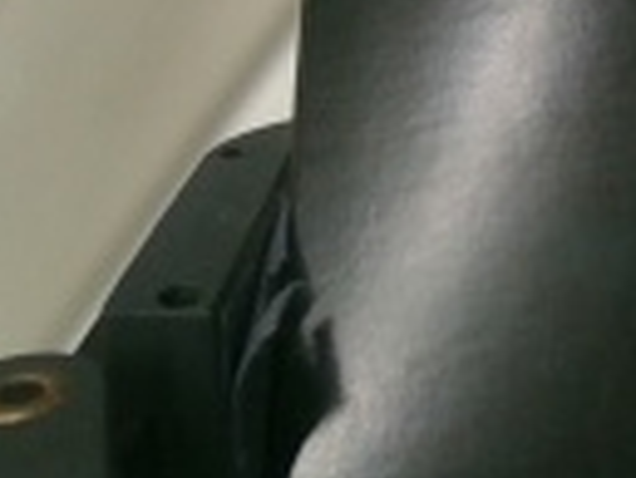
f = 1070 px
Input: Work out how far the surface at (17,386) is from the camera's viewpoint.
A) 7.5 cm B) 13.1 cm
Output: A) 7.5 cm
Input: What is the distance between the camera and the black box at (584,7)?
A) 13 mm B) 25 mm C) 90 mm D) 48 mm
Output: C) 90 mm
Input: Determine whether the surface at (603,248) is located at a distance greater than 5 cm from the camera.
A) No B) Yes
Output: B) Yes
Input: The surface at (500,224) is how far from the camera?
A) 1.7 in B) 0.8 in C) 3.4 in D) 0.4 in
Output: C) 3.4 in
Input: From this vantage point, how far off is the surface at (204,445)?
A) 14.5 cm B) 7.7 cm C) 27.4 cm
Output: B) 7.7 cm
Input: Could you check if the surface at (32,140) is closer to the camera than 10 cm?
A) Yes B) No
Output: B) No
